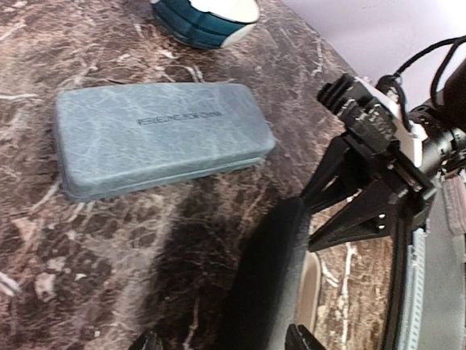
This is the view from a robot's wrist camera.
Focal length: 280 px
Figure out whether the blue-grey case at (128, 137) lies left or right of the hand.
Left.

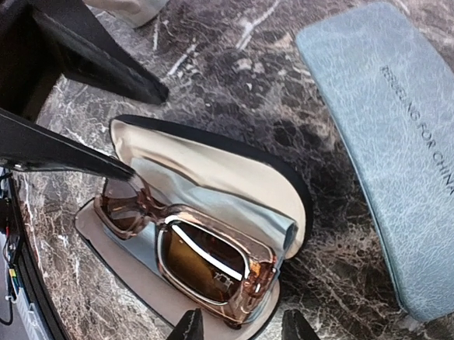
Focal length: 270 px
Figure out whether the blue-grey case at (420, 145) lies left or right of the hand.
Right.

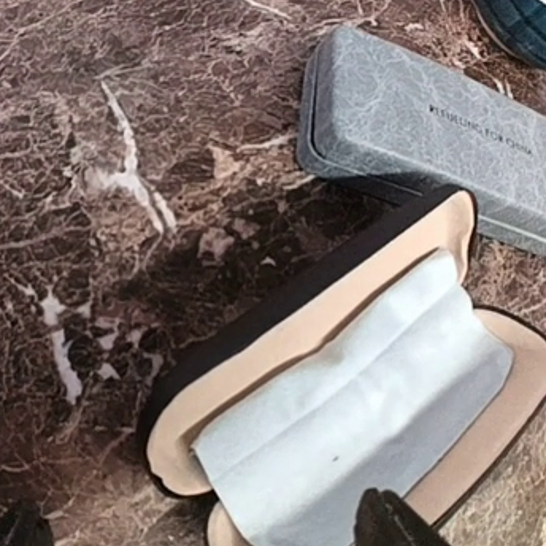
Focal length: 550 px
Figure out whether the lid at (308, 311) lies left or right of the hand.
Right.

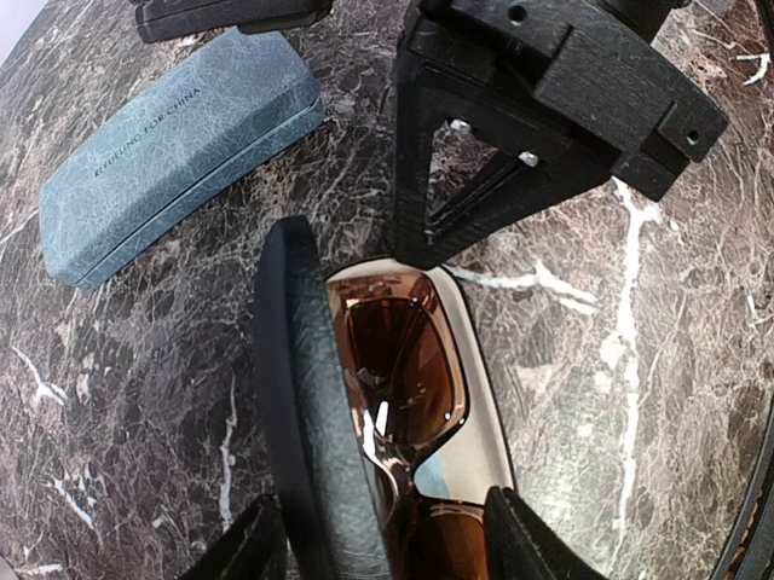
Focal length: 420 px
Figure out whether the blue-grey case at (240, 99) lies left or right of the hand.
Left.

